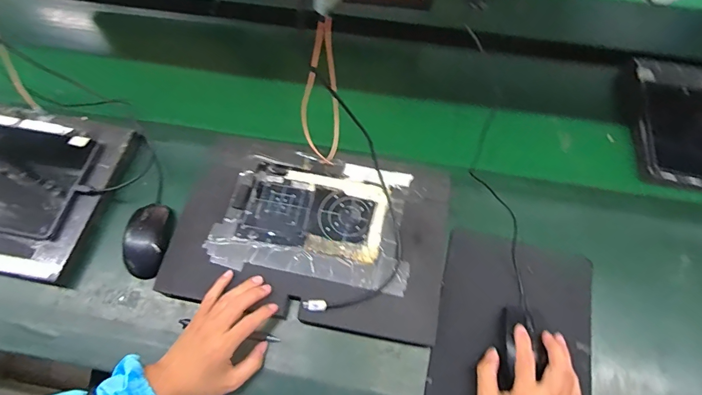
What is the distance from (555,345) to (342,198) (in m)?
0.33

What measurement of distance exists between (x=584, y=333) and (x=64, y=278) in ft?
2.34

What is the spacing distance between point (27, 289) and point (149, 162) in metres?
0.23

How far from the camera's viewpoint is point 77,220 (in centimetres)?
56.0

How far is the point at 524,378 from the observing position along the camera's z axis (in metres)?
0.45

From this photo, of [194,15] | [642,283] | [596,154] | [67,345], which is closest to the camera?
[67,345]

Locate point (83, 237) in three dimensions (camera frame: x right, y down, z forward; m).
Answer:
(-0.385, 0.058, 0.560)

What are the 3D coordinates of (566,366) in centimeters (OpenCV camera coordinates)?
(24.8, 19.5, 44.7)

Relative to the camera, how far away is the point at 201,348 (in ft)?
1.52

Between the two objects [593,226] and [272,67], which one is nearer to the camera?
[593,226]

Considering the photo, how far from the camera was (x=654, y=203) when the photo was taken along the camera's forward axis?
614mm

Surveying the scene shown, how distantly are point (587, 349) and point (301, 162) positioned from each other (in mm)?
480

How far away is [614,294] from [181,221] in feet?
2.10

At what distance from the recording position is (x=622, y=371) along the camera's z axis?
0.52 metres

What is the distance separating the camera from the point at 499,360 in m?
0.49

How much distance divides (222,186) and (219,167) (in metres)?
0.03

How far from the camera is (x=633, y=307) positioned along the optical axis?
22.20 inches

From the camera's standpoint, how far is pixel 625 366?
521 mm

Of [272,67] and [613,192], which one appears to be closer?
[613,192]

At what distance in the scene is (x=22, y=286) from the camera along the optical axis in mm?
528

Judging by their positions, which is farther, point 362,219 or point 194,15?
point 194,15

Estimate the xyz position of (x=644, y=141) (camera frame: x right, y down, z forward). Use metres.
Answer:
(0.475, -0.090, 0.631)

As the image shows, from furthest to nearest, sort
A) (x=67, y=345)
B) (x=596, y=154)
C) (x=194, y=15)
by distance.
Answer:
(x=194, y=15) > (x=596, y=154) > (x=67, y=345)
